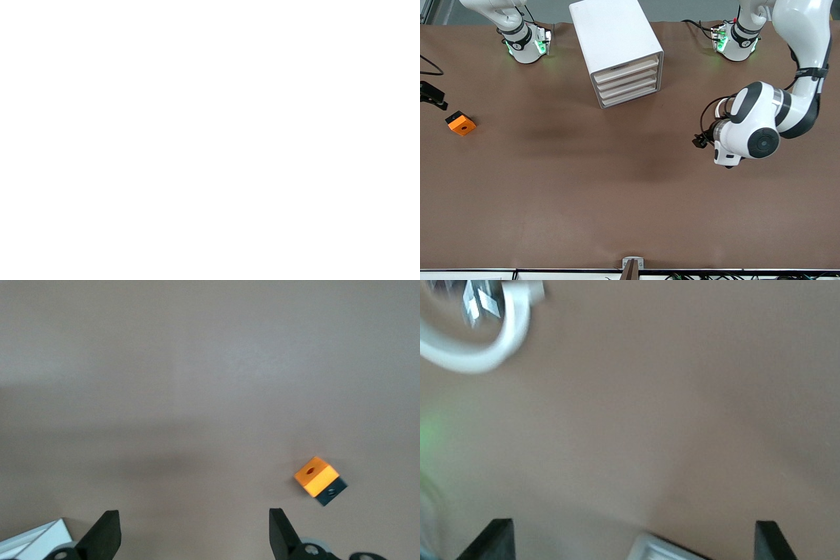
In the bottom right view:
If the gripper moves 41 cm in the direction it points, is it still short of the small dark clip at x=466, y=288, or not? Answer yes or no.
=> no
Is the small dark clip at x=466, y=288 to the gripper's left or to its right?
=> Left!
